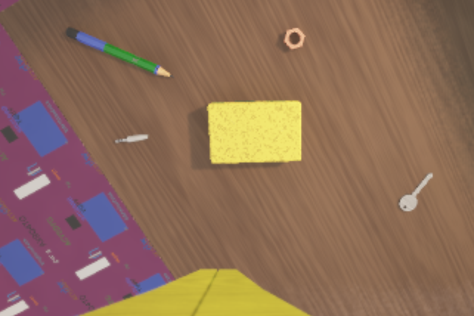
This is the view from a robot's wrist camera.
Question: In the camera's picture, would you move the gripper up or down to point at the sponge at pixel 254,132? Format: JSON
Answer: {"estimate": "up"}

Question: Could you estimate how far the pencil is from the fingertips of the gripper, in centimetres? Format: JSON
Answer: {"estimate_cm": 32.6}

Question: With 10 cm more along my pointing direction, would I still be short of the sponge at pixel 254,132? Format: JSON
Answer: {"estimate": true}

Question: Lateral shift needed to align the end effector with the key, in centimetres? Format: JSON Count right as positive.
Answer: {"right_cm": 19.1}

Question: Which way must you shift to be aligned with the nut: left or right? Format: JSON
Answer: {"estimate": "right"}

